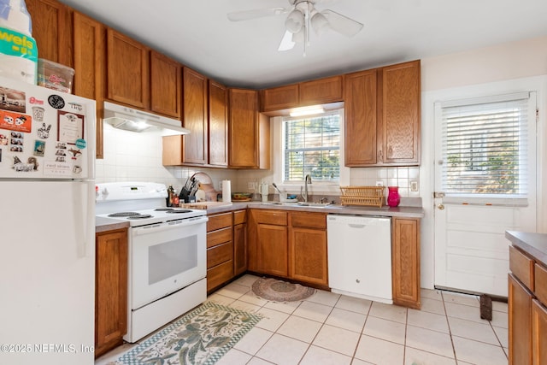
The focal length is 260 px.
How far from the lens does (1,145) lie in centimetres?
111

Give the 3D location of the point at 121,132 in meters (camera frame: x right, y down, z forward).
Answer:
(-1.43, -0.47, 2.41)

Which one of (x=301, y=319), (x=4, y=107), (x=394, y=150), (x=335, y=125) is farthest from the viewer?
(x=335, y=125)

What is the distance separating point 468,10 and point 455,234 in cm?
201

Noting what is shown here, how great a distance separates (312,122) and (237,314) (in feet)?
8.05

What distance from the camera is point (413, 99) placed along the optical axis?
8.37 ft

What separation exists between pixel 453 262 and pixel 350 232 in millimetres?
1164

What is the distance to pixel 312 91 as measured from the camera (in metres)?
3.01

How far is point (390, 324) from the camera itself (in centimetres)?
208

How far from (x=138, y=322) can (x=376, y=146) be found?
8.62 ft

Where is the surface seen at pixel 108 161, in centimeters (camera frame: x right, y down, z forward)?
(-148, -18, 229)

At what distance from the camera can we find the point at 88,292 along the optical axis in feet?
4.74

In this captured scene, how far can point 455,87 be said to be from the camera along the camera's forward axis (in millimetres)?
2627

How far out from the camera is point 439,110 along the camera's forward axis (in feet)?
8.87

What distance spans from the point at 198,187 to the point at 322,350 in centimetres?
211

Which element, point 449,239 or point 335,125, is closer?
point 449,239

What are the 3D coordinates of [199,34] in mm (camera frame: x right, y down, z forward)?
(-657, -1313, 2275)

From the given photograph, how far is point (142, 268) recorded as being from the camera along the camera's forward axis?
6.15 ft

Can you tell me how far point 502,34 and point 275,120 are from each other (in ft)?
8.07

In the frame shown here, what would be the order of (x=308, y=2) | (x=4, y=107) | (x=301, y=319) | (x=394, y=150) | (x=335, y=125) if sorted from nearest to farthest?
(x=4, y=107)
(x=308, y=2)
(x=301, y=319)
(x=394, y=150)
(x=335, y=125)

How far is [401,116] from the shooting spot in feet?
8.53

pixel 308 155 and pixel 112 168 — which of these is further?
pixel 308 155

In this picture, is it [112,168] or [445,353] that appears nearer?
[445,353]
